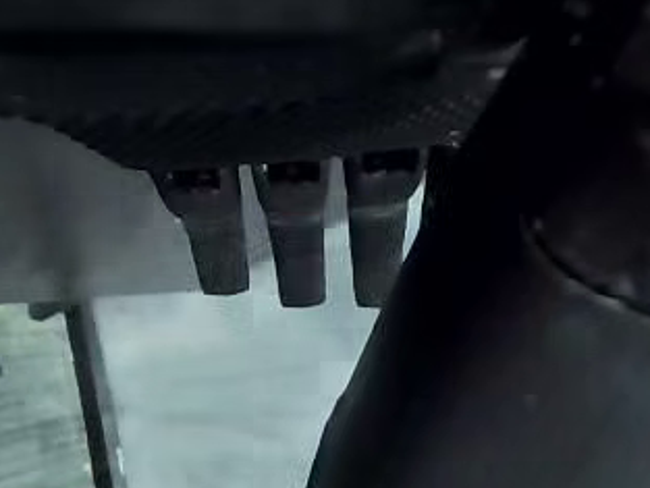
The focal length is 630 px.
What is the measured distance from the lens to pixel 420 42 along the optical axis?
0.063 meters

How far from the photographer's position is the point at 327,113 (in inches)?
3.12

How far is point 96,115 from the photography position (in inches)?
2.84

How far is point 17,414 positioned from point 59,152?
683 mm

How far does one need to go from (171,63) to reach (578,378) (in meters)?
0.048

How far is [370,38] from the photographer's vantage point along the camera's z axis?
0.206 ft

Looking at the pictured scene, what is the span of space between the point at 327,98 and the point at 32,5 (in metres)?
0.032

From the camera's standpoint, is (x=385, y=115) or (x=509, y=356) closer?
(x=509, y=356)

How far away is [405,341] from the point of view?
61 mm

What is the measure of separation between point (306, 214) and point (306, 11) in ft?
0.252

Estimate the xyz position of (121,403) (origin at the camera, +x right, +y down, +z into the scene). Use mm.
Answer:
(-251, 199, 766)

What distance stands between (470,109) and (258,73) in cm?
2.7

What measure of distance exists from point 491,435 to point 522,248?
1.7 centimetres

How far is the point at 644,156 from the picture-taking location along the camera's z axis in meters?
0.045

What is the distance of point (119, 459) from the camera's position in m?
0.763

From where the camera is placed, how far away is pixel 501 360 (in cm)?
5.2

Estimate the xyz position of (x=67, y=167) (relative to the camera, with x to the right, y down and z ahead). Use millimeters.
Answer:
(-81, -23, 205)

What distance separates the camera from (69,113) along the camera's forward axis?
7.1 cm

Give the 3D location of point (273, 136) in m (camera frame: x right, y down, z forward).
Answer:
(-0.006, -0.013, 0.083)
